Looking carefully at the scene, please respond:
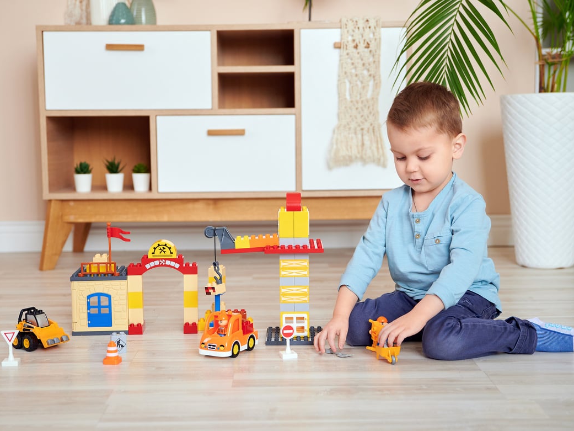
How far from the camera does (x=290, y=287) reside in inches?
48.7

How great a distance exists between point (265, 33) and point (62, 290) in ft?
3.47

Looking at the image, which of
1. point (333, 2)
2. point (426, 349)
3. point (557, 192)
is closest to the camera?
point (426, 349)

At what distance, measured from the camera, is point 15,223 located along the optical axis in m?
2.40

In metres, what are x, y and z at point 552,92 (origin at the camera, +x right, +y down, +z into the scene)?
(0.83, -0.38, 1.99)

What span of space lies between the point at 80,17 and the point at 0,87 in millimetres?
510

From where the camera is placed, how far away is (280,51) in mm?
2320

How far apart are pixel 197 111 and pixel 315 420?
4.30 ft

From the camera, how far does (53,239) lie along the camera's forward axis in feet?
6.67

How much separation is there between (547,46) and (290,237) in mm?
1779

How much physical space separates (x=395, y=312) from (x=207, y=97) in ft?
3.39

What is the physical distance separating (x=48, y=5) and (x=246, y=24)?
82 centimetres

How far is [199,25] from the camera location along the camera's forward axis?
1957 mm

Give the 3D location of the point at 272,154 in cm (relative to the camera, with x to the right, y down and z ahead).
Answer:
(-5, -20, 202)

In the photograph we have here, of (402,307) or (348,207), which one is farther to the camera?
(348,207)

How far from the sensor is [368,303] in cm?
127

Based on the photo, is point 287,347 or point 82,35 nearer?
point 287,347

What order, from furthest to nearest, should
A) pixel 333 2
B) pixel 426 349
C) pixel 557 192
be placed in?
pixel 333 2 > pixel 557 192 > pixel 426 349

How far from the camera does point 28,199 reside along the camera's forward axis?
2.40m

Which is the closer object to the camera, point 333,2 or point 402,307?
point 402,307

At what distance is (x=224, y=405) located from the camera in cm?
94

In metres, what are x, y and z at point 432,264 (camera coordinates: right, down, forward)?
(0.28, 0.09, 1.22)

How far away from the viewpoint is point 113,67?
1.97 metres
